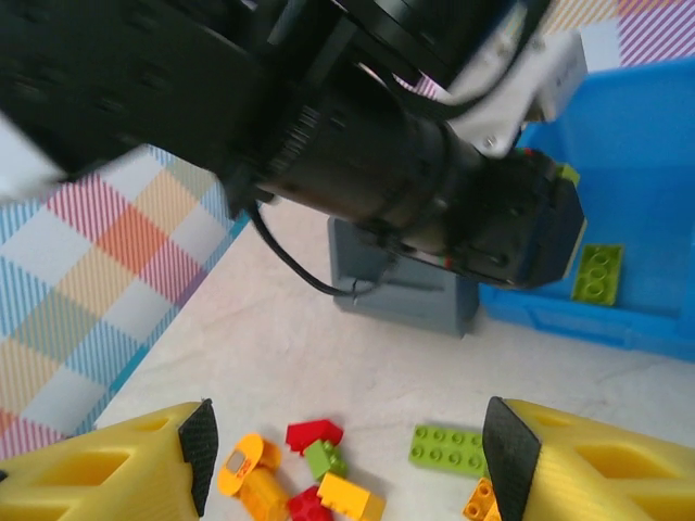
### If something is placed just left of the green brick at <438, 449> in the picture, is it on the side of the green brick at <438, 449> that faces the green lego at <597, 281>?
No

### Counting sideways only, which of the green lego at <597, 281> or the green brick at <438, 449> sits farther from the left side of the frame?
The green lego

